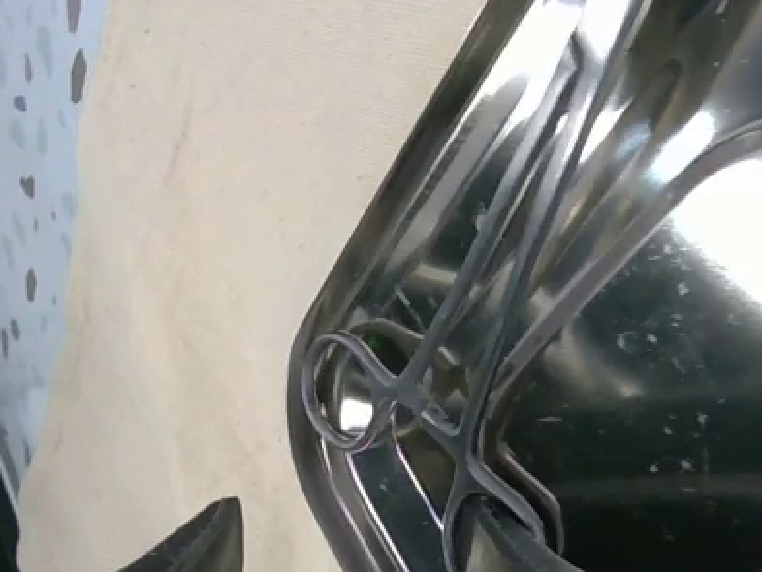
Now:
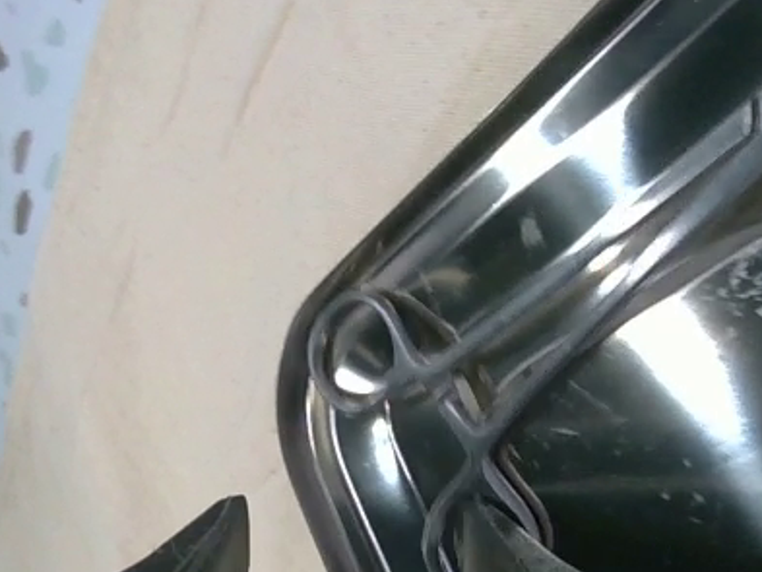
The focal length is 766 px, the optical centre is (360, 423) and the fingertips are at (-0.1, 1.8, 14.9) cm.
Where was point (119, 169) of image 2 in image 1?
[171, 5]
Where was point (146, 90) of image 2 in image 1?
out of view
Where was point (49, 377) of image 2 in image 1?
[106, 256]
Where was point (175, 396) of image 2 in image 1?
[235, 267]
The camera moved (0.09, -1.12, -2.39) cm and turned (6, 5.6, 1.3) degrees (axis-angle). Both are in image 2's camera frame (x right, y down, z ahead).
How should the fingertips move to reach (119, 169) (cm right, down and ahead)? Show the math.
Same point in image 1: (171, 5)
Lens distortion: small
Corrected for the turn = (171, 5) rotated by (-6, -5.6, -1.3) degrees = (92, 99)
Disparity in y = 99 − 169 = -70 px
Pixels from centre = 99 − 423 = -324 px
Depth = (focal length × move down − pixels from centre × move ahead) / disparity = (766 × (-1.12) − (-324) × (-2.39)) / (-70) = (-857.92 − 774.36) / (-70) = -1632.28 / (-70) = 23.3 cm
Right of the camera = (x − centre x) × depth / focal length = (119 − 360) × 23.3 / 766 = -7.3 cm
Down from the camera = (y − centre y) × depth / focal length = (169 − 423) × 23.3 / 766 = -7.7 cm
Offset = (right, down, depth) − fingertips = (-7.3, -7.7, 23.3) − (-0.1, 1.8, 14.9) = (-7.2, -9.5, 8.4) cm
Between the fingers? no
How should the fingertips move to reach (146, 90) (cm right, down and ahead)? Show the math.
Same point in image 1: out of view, so can't triangulate
Estimated depth ≈ 21.3 cm
Right of the camera = (x − centre x) × depth / focal length = (146 − 360) × 21.3 / 766 = -6.0 cm
Down from the camera = (y − centre y) × depth / focal length = (90 − 423) × 21.3 / 766 = -9.3 cm
Offset = (right, down, depth) − fingertips = (-6.0, -9.3, 21.3) − (-0.1, 1.8, 14.9) = (-5.9, -11.1, 6.4) cm
Between the fingers? no
